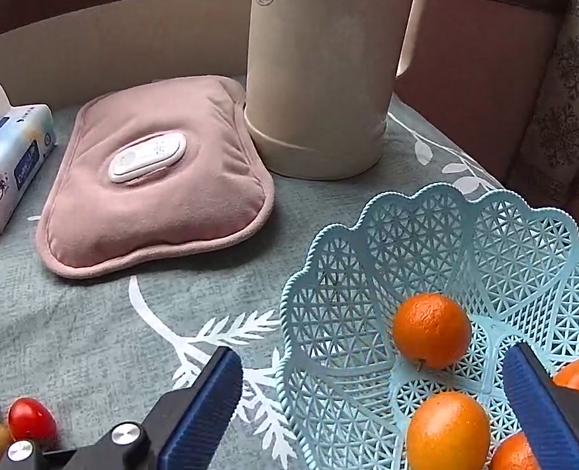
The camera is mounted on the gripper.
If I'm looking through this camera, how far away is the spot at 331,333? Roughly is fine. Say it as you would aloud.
one hundred eighty-nine millimetres

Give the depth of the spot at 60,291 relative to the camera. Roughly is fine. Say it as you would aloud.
two hundred twenty-seven millimetres

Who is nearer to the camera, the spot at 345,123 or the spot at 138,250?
the spot at 138,250

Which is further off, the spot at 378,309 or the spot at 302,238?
the spot at 302,238

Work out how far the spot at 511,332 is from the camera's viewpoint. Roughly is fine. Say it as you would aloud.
two hundred thirteen millimetres

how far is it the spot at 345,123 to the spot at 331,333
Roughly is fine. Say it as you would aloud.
one hundred seventy-four millimetres

